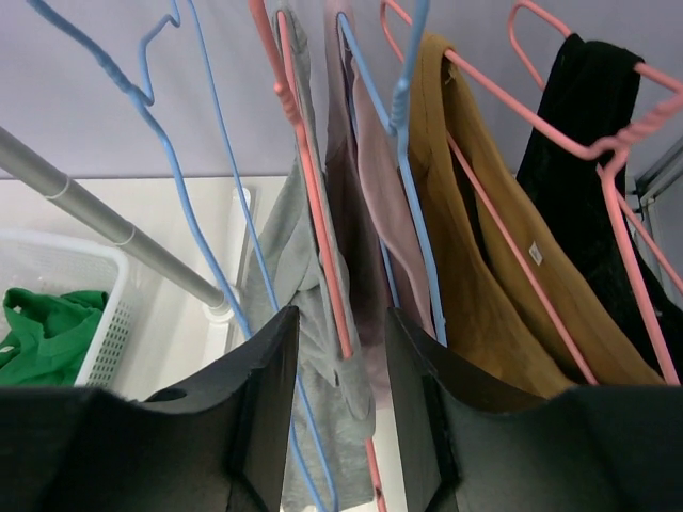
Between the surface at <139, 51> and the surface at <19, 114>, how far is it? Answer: 0.262 m.
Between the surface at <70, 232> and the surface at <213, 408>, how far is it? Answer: 0.760 m.
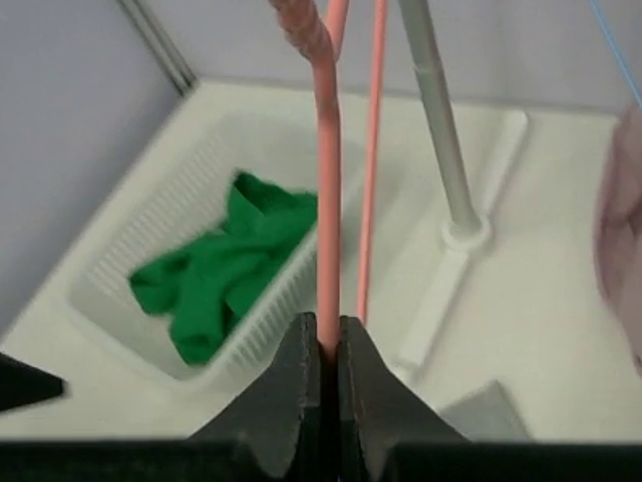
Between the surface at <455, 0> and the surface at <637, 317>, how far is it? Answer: 0.411 m.
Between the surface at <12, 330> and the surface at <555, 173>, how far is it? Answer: 0.742 m.
